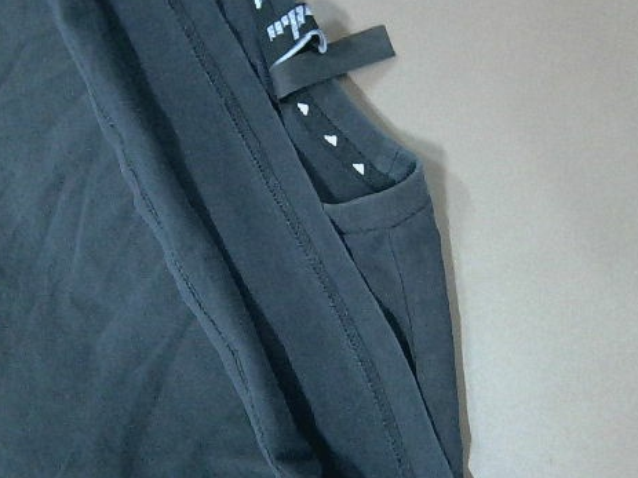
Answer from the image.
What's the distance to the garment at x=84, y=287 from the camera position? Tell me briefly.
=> Around 13.8 in.
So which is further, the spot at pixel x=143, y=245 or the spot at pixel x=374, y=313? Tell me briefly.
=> Looks like the spot at pixel x=143, y=245.
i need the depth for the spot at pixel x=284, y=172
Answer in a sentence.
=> The camera is 11.6 in from the spot at pixel x=284, y=172.
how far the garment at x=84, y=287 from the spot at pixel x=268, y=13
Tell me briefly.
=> 6.9 in or so.
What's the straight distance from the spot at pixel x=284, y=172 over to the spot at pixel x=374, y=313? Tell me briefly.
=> Somewhere around 3.0 in.
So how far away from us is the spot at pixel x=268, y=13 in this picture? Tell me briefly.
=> About 11.7 in.
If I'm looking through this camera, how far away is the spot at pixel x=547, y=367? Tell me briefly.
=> 10.2 in, roughly.
